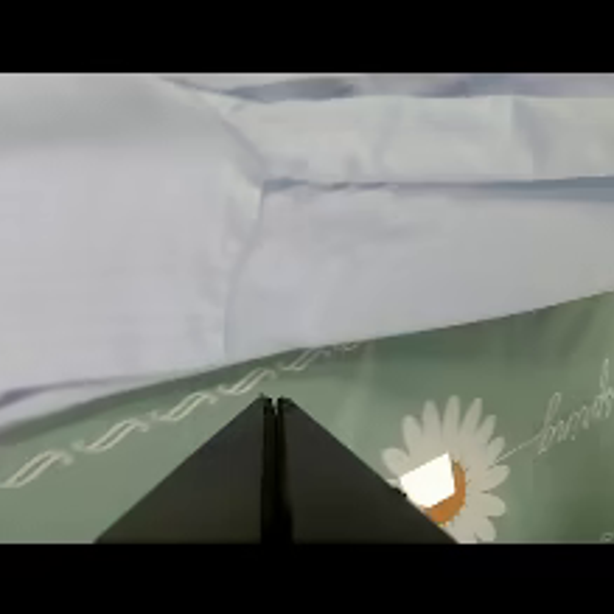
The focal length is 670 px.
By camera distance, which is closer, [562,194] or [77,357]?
[77,357]

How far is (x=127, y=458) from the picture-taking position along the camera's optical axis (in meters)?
0.29

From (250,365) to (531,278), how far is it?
0.705 feet

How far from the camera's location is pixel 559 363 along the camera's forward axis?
0.48m

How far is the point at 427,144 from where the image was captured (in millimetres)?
391

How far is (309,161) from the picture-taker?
1.139 feet

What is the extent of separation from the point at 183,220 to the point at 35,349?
8.7 centimetres

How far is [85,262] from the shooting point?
11.05 inches

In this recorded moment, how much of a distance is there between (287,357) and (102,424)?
0.325 ft

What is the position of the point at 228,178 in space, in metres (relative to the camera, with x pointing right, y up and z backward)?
(-0.037, 0.061, -0.320)

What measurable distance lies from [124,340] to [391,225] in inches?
6.53

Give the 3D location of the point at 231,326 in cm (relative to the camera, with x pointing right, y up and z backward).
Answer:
(-3.6, -0.9, -32.4)

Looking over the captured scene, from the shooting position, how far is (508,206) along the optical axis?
1.403 ft

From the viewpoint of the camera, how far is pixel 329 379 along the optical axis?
1.178 ft

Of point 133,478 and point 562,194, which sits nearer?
point 133,478

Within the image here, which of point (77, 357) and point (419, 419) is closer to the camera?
point (77, 357)

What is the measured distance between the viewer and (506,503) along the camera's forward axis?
448 millimetres

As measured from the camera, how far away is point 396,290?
385 millimetres

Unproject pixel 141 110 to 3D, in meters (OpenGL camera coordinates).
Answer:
(-0.072, 0.086, -0.294)

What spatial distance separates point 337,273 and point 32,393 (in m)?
0.17

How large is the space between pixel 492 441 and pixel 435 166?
0.589ft
